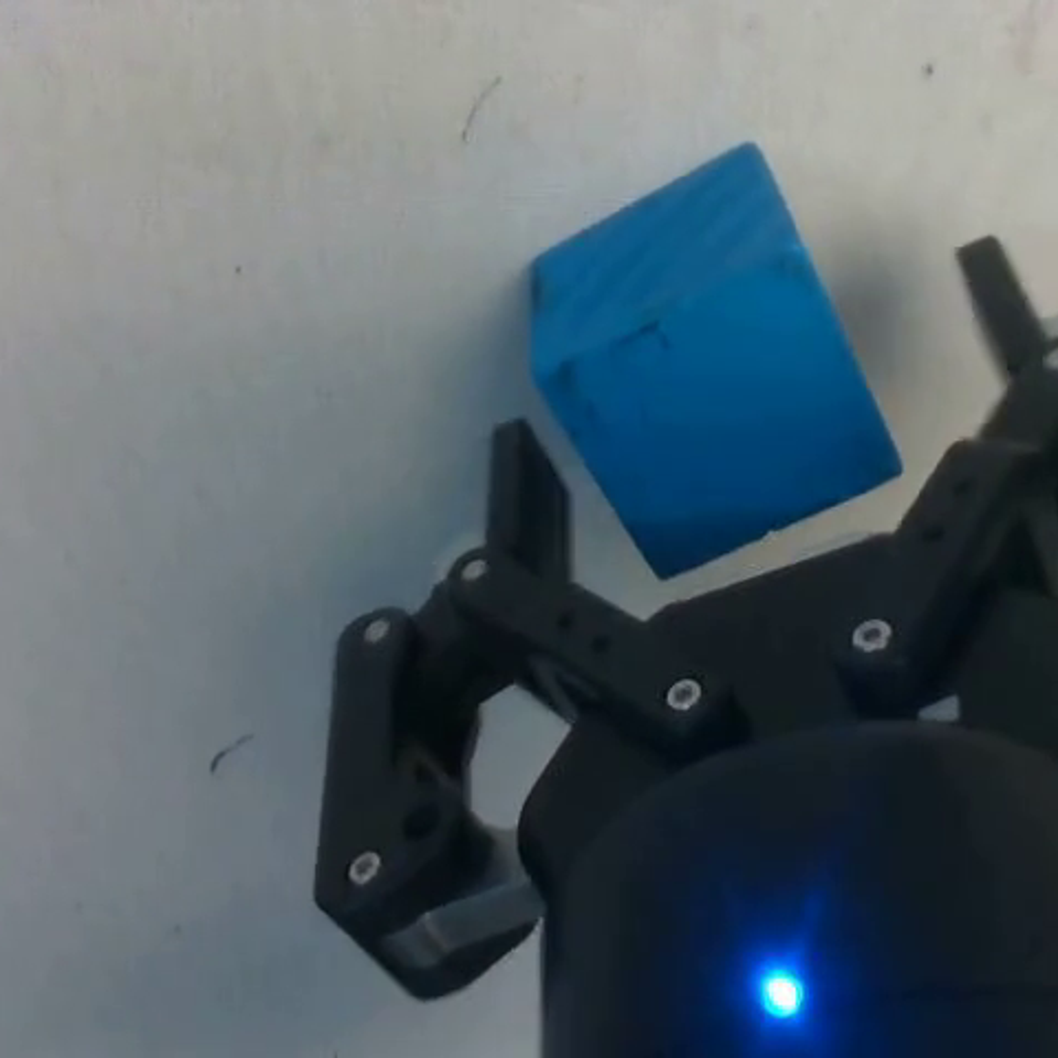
Give me the width of the blue cube at (x=699, y=375), please. Round it.
roughly 5cm
What is the real-world size of the blue cube at (x=699, y=375) at its longest? Round it.
roughly 7cm
Give me the depth of the blue cube at (x=699, y=375). Round it.
roughly 22cm
